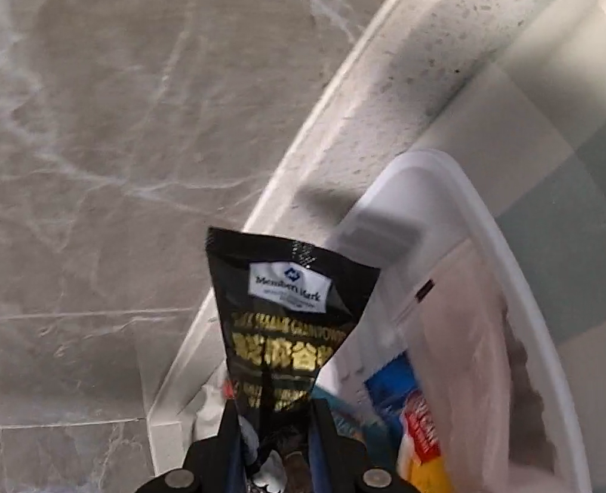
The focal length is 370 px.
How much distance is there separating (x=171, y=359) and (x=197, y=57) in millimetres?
287

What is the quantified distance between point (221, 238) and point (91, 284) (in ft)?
0.409

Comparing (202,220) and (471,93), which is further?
(202,220)

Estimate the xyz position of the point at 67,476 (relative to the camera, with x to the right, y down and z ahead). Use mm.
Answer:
(-383, 357, 414)

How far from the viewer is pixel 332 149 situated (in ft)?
0.431

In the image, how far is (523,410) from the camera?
0.079 metres

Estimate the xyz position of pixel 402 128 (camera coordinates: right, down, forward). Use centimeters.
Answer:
(3.6, -4.4, 12.6)

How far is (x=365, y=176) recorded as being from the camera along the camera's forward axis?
144mm

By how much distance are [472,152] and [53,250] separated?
0.185 metres

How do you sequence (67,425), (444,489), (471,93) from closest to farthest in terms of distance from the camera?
(444,489)
(471,93)
(67,425)

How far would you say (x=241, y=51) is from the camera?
4.02 inches

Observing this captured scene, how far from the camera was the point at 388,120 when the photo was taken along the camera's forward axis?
0.122m

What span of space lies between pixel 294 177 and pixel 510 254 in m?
0.087

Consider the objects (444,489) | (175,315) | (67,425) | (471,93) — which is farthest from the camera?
(67,425)

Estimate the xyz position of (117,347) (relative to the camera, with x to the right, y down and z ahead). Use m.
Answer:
(-0.150, 0.077, 0.261)

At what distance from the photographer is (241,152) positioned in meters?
0.139

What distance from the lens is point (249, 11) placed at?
91mm

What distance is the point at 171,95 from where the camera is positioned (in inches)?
4.24

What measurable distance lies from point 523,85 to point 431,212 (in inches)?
2.32

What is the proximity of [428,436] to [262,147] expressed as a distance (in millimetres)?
121

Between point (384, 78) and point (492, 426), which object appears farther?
point (384, 78)

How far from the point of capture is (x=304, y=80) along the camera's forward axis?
0.118 meters
